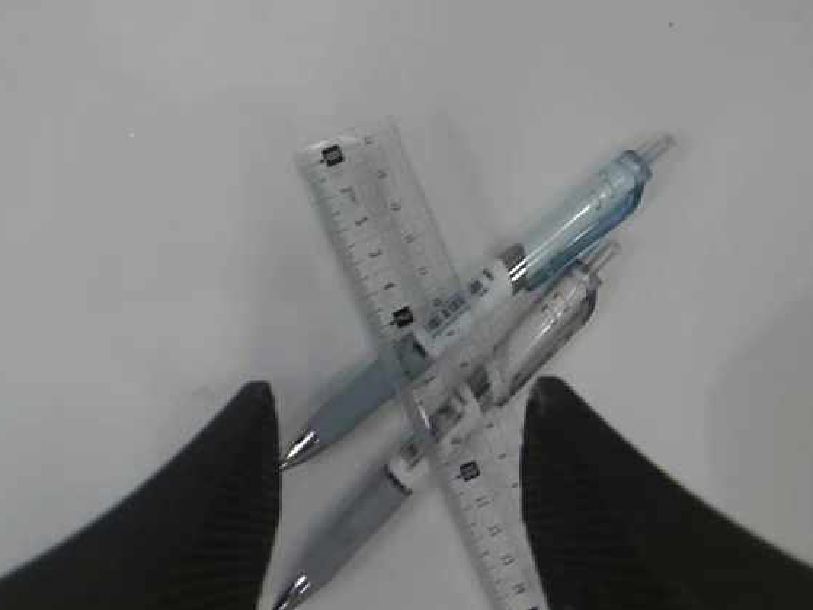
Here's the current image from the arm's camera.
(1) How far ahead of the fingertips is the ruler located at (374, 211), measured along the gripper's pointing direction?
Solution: The ruler located at (374, 211): 0.095 m.
